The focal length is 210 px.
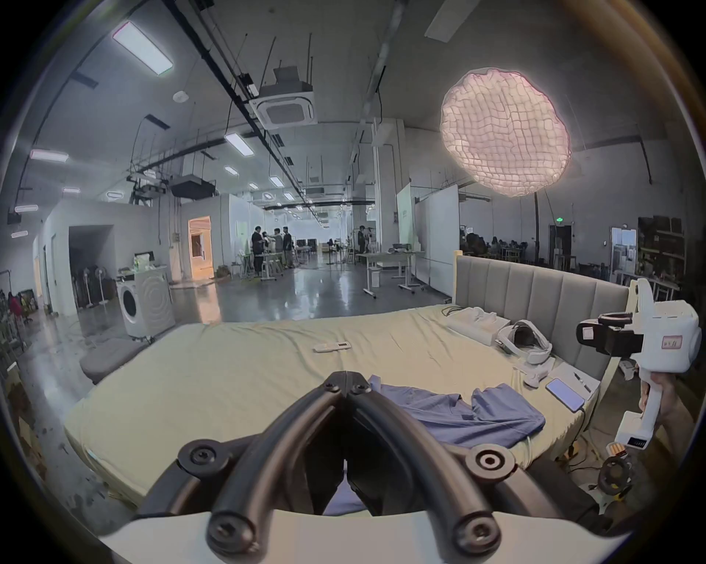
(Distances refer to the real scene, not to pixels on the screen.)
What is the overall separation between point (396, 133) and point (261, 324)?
274.23 inches

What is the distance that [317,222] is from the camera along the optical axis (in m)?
6.959

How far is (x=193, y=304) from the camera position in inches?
130.32

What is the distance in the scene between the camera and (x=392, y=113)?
4906 millimetres

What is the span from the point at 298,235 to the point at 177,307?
15.036 ft

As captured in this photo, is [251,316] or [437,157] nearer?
[251,316]

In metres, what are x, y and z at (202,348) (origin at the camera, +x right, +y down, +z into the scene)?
(-0.750, 0.328, 0.835)

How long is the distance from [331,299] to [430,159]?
5.909 m

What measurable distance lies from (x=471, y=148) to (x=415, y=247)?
9.835 ft

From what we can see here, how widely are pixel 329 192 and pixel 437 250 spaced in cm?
526.8

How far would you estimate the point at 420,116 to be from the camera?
4.914m

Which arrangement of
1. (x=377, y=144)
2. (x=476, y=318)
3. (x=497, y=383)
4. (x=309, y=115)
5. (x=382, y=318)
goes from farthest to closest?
(x=377, y=144)
(x=309, y=115)
(x=382, y=318)
(x=476, y=318)
(x=497, y=383)

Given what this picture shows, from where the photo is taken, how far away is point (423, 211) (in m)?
3.990

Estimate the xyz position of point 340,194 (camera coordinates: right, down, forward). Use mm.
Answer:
(-480, -3313, 7346)

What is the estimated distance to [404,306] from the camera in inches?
116.40

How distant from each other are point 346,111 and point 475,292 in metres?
6.460

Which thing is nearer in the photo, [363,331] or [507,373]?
[507,373]

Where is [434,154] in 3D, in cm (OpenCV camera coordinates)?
(276.2, -439.1, 593.1)

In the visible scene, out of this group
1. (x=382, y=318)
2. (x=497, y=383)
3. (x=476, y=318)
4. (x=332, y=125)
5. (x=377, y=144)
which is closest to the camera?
(x=497, y=383)

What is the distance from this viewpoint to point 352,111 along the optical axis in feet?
16.017

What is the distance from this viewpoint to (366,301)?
3264 millimetres

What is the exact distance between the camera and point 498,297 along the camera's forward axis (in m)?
0.953
